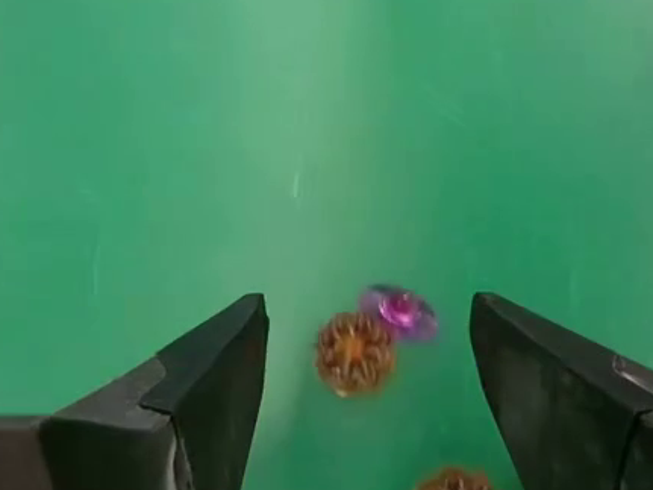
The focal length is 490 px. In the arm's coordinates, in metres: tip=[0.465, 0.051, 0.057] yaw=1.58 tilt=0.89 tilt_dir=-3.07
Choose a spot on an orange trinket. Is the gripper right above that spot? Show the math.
Orange trinket: pixel (355, 352)
Spot straight below the gripper: (370, 361)
Gap right in the image ≈ -0.004 m
Gap up in the image ≈ 0.002 m
Image right, in the arm's axes = (cos(yaw), sin(yaw)) = (cos(1.58), sin(1.58)) = (-0.009, 1.000)
Image up, in the arm's axes = (-sin(yaw), cos(yaw)) = (-1.000, -0.009)
Move = gap right * image right + gap up * image up = -0.004 * (-0.009, 1.000) + 0.002 * (-1.000, -0.009) = (-0.002, -0.004) m
Goal = tip + move = (0.465, 0.051) + (-0.002, -0.004) = (0.463, 0.047) m
Distance to move = sqrt((-0.002)^2 + (-0.004)^2) = 0.004 m
Lined up (within 0.02 m)? 0.004 < 0.02, so yes
